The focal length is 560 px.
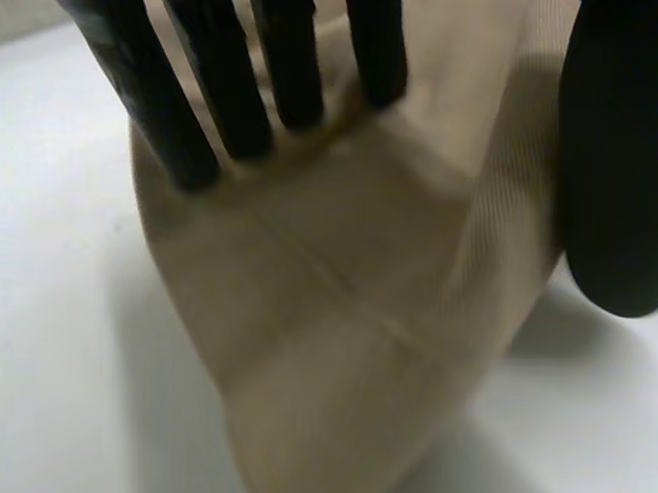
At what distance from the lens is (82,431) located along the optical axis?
280 millimetres

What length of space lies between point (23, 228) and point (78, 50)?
0.871ft

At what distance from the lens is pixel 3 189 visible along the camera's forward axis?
415 millimetres

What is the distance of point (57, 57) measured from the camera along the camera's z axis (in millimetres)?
561

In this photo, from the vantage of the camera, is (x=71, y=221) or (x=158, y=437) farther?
(x=71, y=221)

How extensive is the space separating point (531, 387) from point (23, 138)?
422mm

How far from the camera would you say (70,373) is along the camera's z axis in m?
0.301

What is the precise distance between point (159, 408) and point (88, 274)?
11.0 centimetres

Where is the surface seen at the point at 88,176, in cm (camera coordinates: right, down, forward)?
(-17.2, -5.1, 41.6)

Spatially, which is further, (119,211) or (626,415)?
(119,211)

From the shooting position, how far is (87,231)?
37.5 cm

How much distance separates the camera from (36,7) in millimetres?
606

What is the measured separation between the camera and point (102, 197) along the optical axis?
39.9 cm

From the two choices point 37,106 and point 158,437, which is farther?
point 37,106

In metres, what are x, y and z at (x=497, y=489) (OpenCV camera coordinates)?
(0.071, 0.103, 0.228)

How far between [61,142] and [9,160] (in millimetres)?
39

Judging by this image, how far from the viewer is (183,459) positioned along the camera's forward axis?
26.3cm

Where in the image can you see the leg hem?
[332,357]
